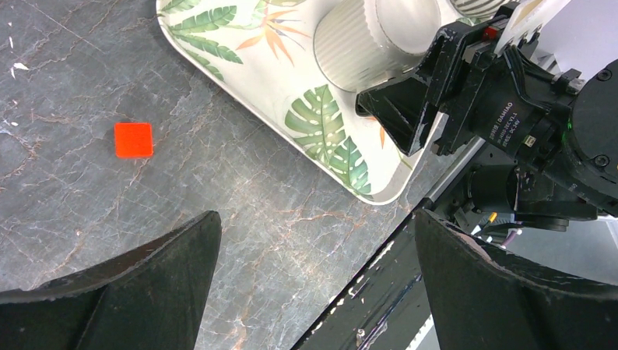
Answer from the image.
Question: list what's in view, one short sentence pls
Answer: A red block, a leaf-patterned tray with a ribbed white cup on it, a dark marble-look surface, black gripper fingers and another black robot arm.

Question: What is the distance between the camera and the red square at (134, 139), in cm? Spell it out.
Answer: twenty-six centimetres

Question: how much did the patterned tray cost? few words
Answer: Can't tell from the photo.

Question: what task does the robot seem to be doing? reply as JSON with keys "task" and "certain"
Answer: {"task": "handling a white cup on a tray with one arm, maybe to go with the red block on the table", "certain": false}

